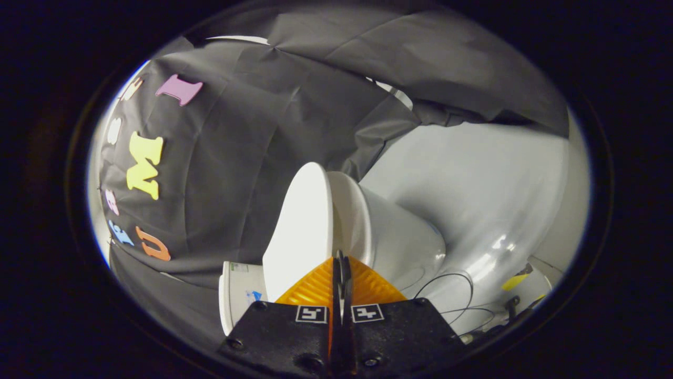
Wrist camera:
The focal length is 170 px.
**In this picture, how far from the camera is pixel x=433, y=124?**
70.7 cm

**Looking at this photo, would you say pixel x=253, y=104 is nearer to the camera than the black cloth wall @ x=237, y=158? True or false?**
true

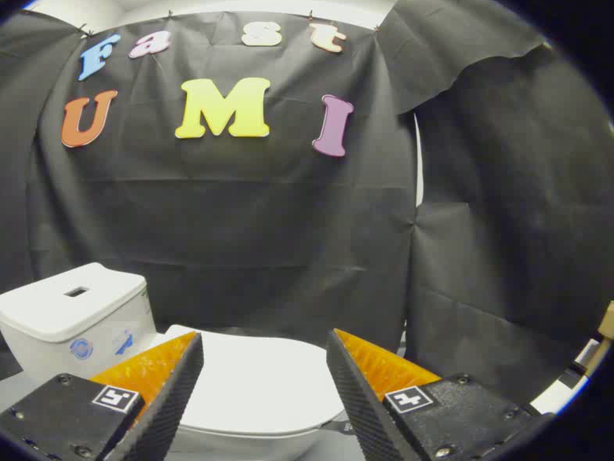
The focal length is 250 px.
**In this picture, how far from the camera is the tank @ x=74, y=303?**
29.3 cm

